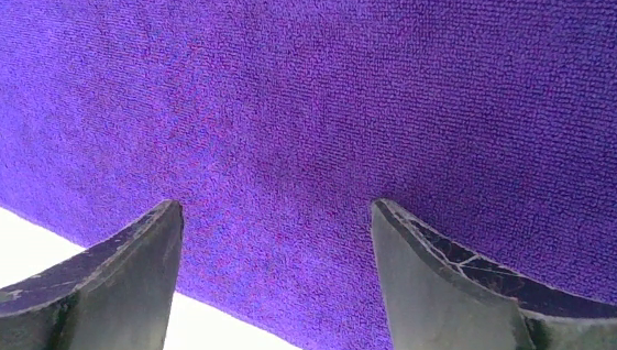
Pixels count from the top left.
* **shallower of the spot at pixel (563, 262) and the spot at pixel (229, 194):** the spot at pixel (563, 262)
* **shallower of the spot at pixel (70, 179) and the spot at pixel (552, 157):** the spot at pixel (552, 157)
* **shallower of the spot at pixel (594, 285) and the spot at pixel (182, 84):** the spot at pixel (594, 285)
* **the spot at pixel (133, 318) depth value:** 10 cm
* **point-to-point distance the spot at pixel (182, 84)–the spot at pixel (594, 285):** 14 cm
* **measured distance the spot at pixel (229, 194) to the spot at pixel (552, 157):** 10 cm
